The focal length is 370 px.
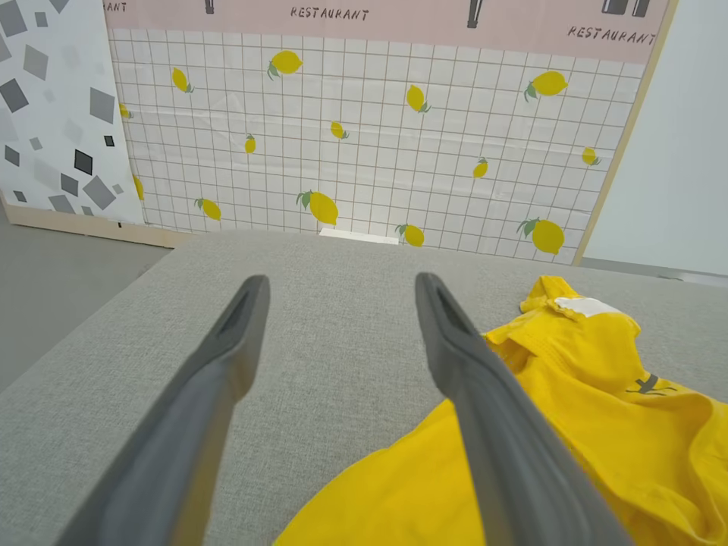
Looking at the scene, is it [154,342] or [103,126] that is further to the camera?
[103,126]

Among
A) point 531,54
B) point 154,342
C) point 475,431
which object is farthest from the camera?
point 531,54

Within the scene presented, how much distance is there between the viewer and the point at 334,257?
441 millimetres

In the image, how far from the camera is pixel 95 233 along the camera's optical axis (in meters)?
1.093

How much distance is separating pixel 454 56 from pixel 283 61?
1.241ft

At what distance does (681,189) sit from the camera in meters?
1.051

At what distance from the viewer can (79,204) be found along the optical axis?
104.2cm

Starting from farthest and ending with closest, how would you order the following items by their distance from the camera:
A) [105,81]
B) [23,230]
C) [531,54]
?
[23,230] → [105,81] → [531,54]

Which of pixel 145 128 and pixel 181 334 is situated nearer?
pixel 181 334

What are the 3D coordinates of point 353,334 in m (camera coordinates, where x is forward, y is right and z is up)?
(0.316, -0.010, -0.052)

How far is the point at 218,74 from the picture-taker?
82.8 centimetres

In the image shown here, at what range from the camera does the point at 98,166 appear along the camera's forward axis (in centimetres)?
96.7

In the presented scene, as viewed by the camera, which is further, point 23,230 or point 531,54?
point 23,230

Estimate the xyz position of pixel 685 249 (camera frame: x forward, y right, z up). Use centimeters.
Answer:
(113.9, 94.5, 6.9)

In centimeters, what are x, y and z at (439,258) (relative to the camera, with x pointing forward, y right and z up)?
(46.5, 9.2, 2.0)

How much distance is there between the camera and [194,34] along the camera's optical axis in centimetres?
78.6

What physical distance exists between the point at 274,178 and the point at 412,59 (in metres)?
0.431

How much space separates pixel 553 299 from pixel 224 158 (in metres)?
0.871

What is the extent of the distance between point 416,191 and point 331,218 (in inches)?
9.24

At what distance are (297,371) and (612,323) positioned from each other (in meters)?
0.222

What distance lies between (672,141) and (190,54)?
123.9 centimetres

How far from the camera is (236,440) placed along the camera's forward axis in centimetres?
22.9

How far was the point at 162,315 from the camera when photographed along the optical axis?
0.327 m
